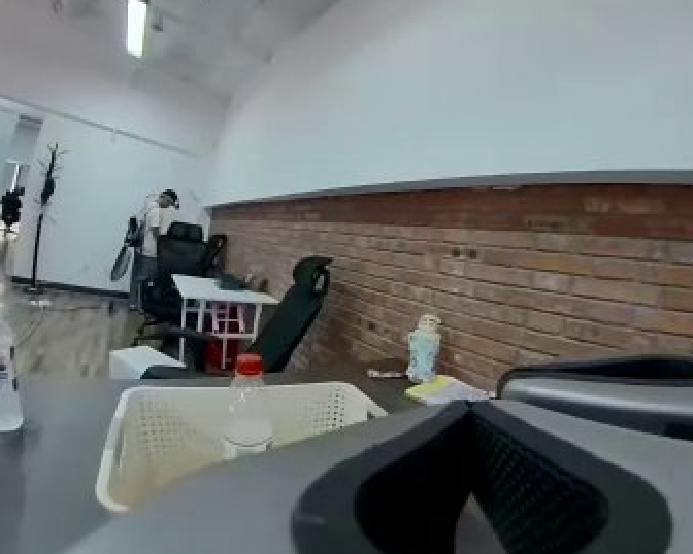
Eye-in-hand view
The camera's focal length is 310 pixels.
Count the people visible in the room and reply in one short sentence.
There is one person visible in the room.

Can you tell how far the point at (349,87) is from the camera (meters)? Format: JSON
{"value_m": 1.58}

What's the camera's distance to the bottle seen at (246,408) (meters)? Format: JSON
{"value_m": 0.39}

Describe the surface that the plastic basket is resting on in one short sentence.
The basket is resting on a dark grey tabletop.

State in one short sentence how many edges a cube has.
A cube has twelve edges.

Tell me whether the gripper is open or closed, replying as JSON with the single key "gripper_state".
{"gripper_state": "closed"}

